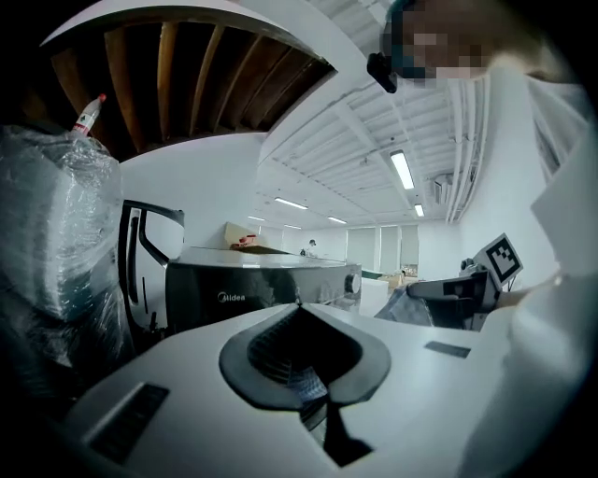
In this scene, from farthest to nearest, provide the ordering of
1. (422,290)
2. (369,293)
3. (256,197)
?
(256,197) > (369,293) > (422,290)

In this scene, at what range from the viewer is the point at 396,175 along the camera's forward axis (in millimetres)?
2326

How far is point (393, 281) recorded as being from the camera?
12.587ft

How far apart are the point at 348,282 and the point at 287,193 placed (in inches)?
155.25

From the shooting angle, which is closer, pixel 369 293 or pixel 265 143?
pixel 265 143

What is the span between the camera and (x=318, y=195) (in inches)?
158.15

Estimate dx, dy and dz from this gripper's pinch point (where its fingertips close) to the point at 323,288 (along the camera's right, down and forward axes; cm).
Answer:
(6.0, 7.5, 23.4)

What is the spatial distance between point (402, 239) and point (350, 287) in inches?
238.57

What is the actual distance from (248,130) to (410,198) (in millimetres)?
4172

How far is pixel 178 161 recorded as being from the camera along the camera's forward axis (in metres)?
1.100

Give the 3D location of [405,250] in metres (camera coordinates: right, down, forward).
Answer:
(4.296, 0.525, 4.808)

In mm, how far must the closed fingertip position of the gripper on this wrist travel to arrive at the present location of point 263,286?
158

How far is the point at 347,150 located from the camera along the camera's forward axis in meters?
2.083

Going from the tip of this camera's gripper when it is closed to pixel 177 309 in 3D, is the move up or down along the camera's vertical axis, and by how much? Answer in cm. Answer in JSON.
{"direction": "down", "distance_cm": 5.6}

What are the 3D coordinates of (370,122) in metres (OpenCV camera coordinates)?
(0.977, -1.526, 1.443)

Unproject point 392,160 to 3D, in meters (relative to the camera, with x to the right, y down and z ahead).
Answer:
(1.340, -1.083, 1.606)

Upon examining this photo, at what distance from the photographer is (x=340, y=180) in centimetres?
310.7

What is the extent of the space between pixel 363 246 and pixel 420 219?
2503mm

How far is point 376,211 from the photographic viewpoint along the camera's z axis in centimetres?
472.2

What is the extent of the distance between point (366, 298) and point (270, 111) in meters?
3.812

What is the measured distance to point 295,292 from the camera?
28.9 centimetres

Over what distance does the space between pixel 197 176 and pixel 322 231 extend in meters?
5.649

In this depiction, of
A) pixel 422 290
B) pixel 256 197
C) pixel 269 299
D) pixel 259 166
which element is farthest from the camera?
pixel 256 197

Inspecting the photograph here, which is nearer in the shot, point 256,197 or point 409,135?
point 409,135

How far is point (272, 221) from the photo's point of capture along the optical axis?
18.475 feet

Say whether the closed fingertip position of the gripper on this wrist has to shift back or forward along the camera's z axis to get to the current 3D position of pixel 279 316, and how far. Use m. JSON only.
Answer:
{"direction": "back", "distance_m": 0.021}

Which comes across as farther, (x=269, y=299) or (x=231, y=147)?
(x=231, y=147)
